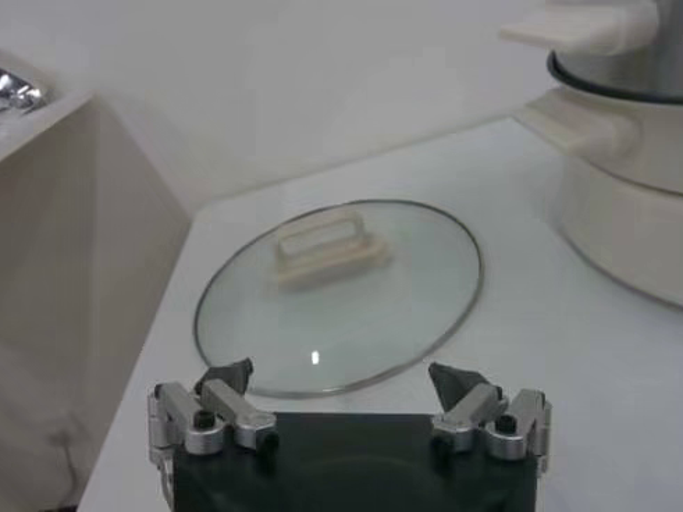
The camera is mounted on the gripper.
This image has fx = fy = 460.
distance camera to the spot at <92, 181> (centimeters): 66
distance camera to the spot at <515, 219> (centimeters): 45
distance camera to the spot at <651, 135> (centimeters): 27
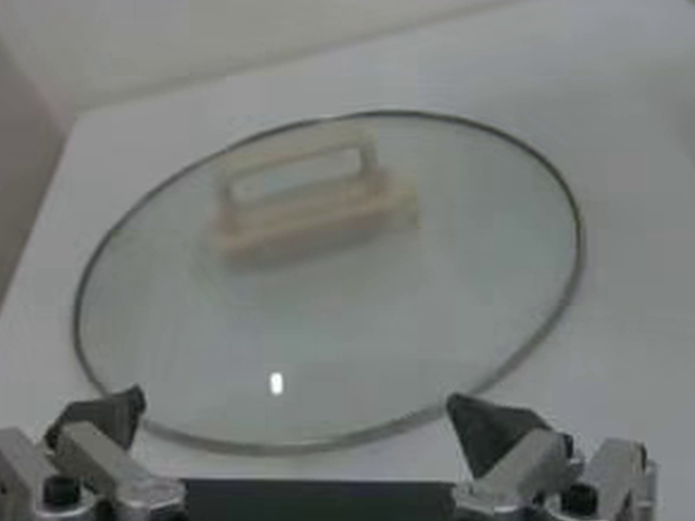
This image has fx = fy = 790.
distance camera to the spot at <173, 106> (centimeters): 62
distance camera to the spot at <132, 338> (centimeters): 42
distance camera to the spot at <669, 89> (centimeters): 50
